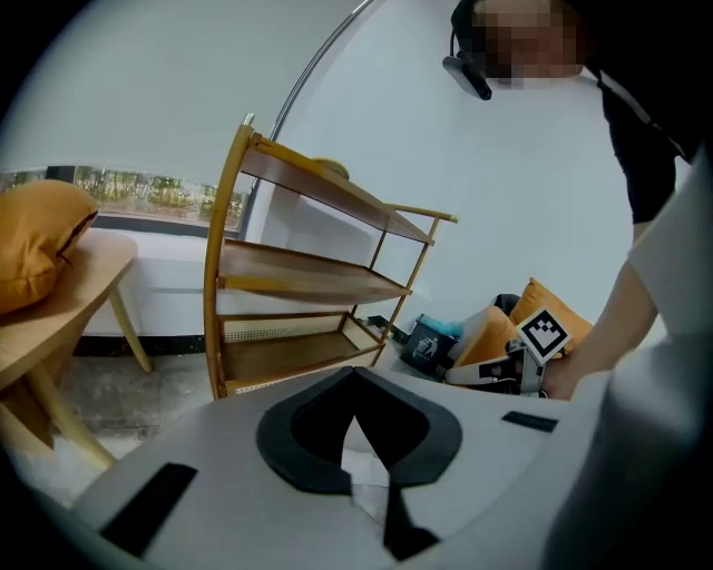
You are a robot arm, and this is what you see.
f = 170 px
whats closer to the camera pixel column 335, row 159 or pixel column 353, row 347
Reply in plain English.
Pixel column 335, row 159 is the nearer one.
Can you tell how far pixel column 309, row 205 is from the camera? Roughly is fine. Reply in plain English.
Roughly 0.55 meters.
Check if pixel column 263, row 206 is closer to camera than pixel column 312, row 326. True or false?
true
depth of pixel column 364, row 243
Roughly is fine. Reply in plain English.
Approximately 0.81 meters.
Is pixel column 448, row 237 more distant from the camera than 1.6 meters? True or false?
false
